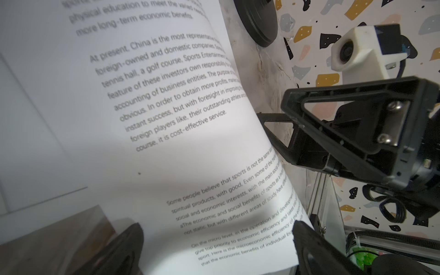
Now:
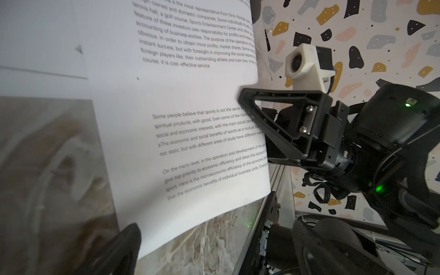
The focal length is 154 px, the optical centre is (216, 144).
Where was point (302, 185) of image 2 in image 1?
[350, 197]
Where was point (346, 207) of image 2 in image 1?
[415, 223]
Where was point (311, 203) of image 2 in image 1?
[364, 217]
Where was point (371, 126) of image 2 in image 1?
moved
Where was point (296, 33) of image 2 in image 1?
[322, 34]
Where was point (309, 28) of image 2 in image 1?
[337, 27]
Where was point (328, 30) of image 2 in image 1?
[363, 23]
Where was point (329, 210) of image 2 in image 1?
[391, 226]
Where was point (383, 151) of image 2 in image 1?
moved
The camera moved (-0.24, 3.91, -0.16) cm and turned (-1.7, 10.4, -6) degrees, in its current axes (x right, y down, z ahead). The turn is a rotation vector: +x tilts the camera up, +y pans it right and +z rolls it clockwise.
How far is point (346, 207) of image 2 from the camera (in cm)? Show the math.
In image 1: (415, 223)
Lens distortion: small, but non-square pixels can throw off triangulation
Depth by eye: about 50.0 cm
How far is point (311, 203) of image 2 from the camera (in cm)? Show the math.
In image 1: (364, 217)
Lens distortion: small, but non-square pixels can throw off triangulation
Depth by eye: about 54.7 cm
